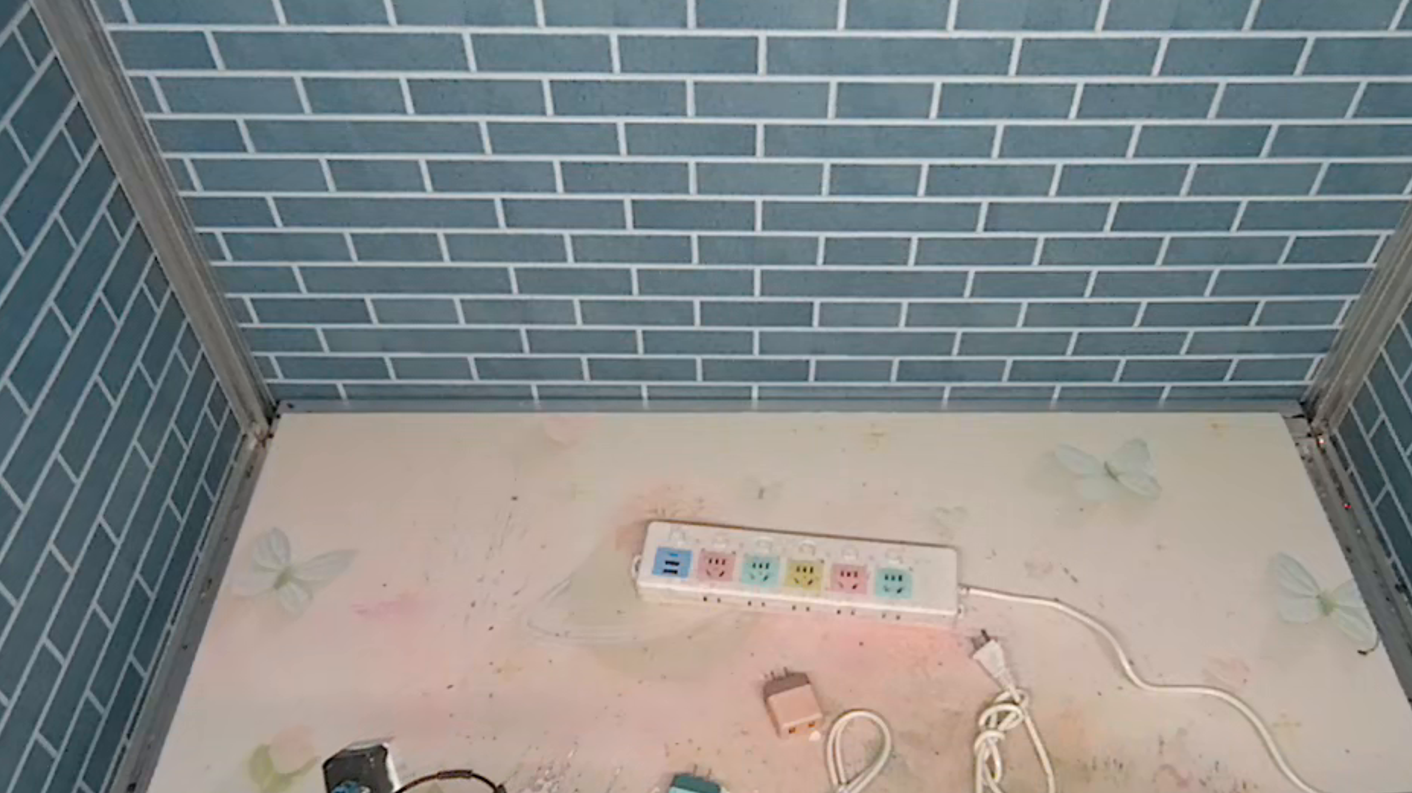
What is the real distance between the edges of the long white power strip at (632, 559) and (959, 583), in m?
0.310
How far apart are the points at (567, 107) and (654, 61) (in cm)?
8.9
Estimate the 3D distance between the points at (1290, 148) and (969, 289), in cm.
31.7
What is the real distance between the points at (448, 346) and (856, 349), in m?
0.441
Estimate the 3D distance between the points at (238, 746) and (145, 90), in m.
0.580
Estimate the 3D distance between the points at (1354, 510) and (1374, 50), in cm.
48.3
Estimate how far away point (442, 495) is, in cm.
116.4
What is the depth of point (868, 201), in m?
1.072
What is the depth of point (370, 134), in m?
1.016
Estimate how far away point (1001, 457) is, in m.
1.207
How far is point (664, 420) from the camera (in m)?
1.232
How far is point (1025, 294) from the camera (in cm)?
115.8
